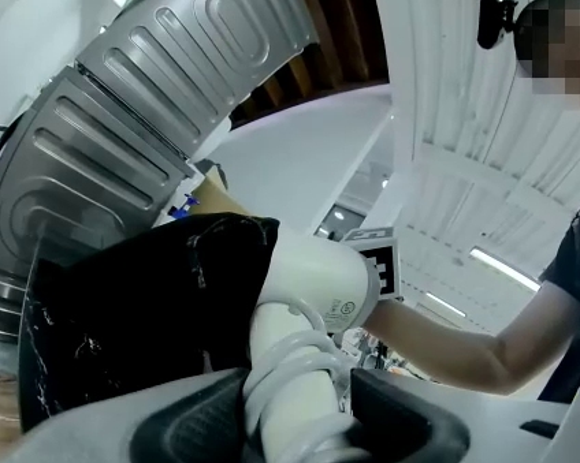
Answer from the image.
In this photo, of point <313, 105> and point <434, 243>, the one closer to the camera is point <313, 105>.
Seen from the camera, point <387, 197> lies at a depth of 2.14 m.
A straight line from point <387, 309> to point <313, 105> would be 2.18 m long.
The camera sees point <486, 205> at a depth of 1.85 m.
